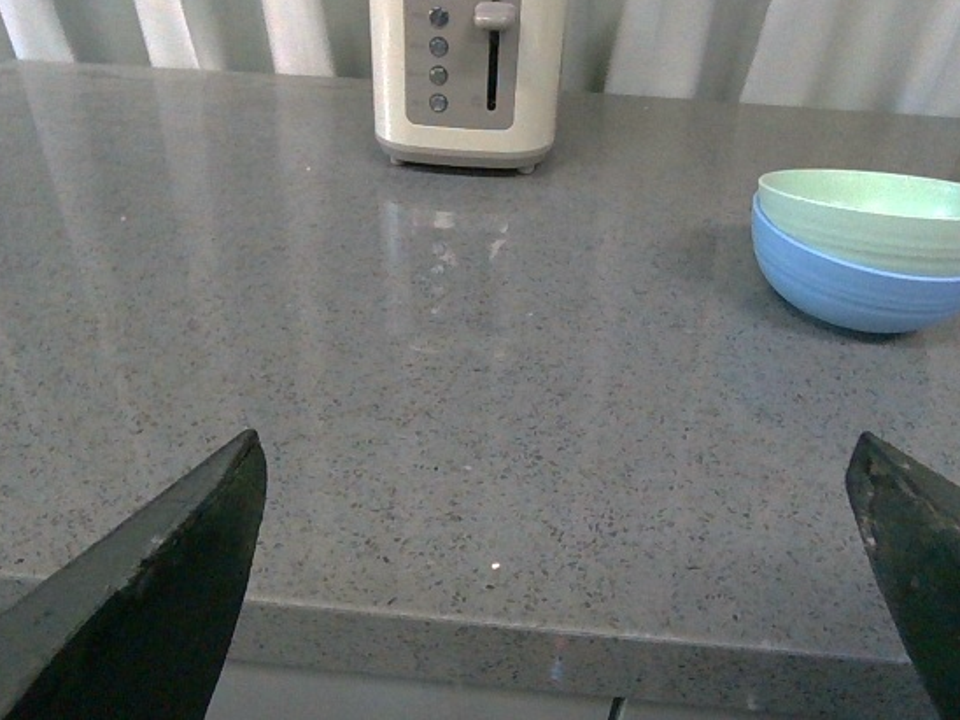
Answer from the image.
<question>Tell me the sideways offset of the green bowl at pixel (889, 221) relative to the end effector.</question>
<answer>Something like 19 cm to the right.</answer>
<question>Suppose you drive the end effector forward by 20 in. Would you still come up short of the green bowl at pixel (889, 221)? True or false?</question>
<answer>False</answer>
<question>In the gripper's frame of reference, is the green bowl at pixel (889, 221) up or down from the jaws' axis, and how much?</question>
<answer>The gripper should go 6 cm down.</answer>
